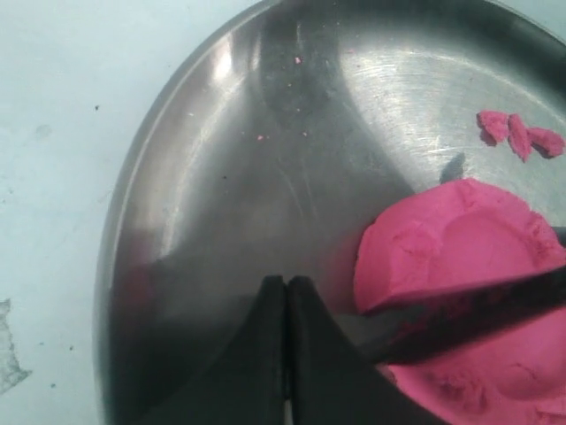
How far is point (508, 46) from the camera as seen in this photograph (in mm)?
204

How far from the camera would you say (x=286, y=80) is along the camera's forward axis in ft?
0.53

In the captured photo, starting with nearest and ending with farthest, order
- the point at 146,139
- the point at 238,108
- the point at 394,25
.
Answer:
the point at 146,139, the point at 238,108, the point at 394,25

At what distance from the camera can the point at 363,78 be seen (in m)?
0.18

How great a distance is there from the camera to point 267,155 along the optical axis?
0.15 metres

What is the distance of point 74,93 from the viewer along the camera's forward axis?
0.14 metres

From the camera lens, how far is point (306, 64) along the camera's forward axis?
167mm

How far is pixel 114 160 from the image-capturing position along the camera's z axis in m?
0.13

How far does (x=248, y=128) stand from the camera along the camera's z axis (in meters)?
0.15

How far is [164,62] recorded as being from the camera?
151 millimetres

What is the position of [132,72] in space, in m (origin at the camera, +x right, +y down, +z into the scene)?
(-0.050, -0.040, 0.146)

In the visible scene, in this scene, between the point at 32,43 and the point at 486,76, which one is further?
the point at 486,76

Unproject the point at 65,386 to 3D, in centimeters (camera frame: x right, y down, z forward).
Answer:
(-5.3, 4.8, 10.9)

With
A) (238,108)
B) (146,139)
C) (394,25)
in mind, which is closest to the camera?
(146,139)

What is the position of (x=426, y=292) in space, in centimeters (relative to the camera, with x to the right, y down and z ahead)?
(4.3, 2.9, 12.9)

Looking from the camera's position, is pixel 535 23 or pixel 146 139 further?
pixel 535 23

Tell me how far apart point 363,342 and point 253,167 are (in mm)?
66

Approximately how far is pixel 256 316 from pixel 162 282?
0.04 meters

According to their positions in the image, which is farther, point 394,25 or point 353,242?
point 394,25

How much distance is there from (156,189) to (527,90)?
0.18m

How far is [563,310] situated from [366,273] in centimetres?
5.5

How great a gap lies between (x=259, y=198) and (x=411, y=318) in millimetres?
62
